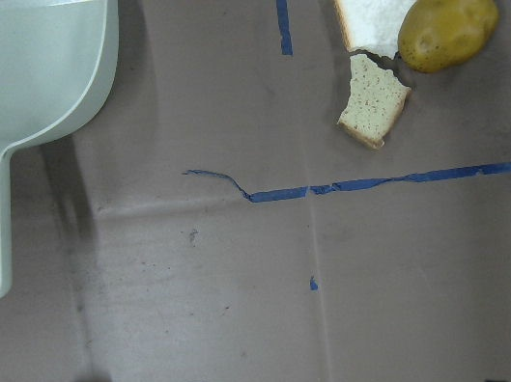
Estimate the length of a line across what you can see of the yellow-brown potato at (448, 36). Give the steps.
Actual size ≈ 8.0 cm
Opposite edges: (398, 36), (490, 36)
Apparent size = 490 − 398 = 92 px
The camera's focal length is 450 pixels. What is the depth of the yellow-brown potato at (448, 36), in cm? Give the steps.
Depth = focal length × actual size / apparent size = 450 × 8.0 / 92 = 39.1 cm
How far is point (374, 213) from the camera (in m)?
0.455
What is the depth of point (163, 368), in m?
0.470
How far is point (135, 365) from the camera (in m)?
0.469
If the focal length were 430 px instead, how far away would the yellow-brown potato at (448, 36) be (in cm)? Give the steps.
Depth = focal length × actual size / apparent size = 430 × 8.0 / 92 = 37.4 cm
